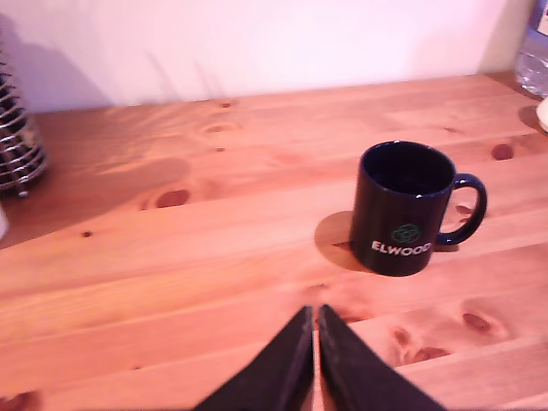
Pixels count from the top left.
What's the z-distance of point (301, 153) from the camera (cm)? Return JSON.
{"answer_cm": 56.8}
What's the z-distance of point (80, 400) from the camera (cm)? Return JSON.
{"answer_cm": 33.2}
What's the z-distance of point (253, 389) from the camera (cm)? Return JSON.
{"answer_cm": 8.6}
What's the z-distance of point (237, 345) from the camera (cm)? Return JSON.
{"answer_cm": 36.5}
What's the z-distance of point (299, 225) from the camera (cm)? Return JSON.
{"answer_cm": 47.1}
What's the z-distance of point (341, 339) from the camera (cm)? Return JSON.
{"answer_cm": 10.6}
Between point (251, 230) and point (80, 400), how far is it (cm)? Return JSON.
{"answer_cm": 20.7}
